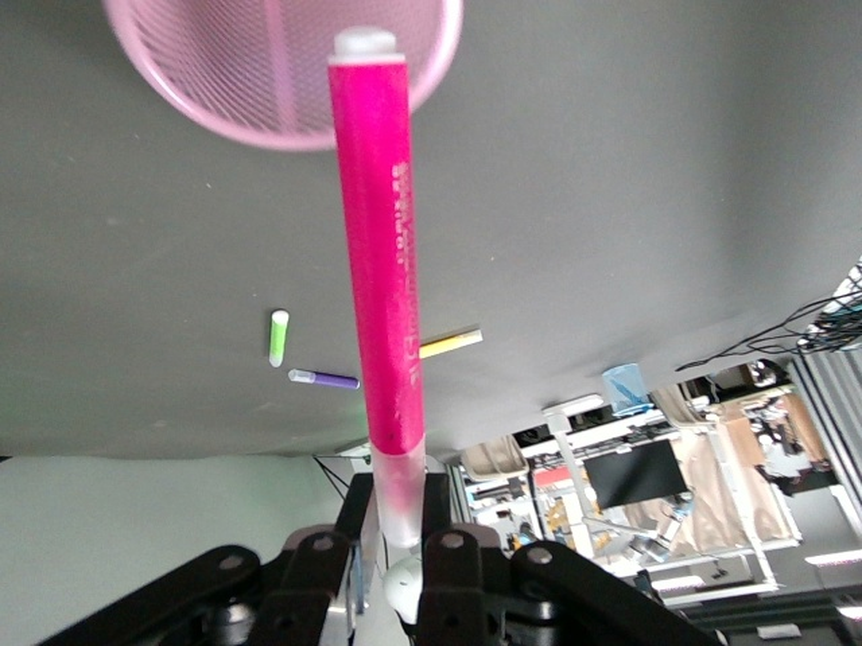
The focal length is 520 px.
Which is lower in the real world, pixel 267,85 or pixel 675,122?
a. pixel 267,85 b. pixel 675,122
b

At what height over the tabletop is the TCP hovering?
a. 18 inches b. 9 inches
b

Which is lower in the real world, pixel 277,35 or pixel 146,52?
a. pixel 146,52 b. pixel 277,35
b

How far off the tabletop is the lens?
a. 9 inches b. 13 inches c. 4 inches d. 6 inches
a

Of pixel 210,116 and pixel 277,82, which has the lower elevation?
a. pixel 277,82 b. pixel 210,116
a

